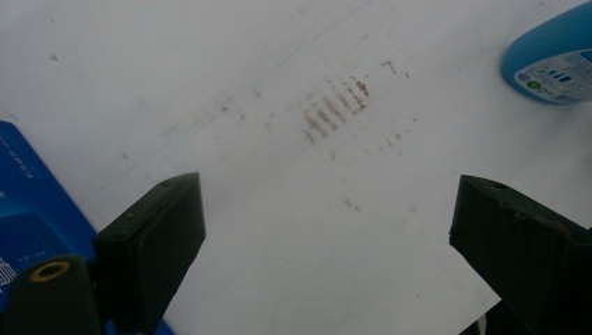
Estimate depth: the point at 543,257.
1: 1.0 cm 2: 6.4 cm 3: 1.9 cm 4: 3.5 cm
2
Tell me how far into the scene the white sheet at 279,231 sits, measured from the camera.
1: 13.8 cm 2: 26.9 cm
2
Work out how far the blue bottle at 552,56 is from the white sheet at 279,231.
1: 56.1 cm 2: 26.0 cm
2
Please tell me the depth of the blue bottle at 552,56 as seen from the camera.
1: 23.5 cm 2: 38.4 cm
1
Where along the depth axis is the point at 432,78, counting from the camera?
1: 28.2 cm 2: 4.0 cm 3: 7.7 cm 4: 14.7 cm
1
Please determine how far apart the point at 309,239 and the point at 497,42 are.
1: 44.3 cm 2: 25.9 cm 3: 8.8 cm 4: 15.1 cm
2
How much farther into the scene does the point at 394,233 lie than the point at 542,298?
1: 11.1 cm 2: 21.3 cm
2
